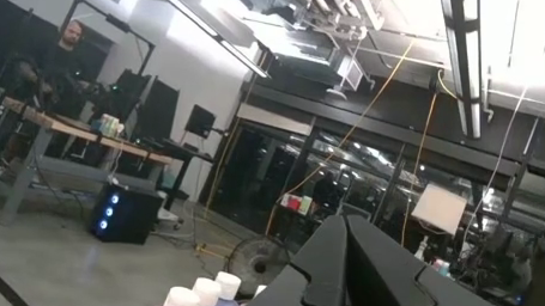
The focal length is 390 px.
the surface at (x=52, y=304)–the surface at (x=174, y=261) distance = 1.47m
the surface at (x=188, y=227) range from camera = 4.87m
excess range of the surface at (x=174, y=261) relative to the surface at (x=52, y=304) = 1.43m
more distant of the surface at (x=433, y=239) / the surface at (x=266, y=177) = The surface at (x=266, y=177)
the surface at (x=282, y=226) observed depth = 4.67m
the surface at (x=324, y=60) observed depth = 4.64m
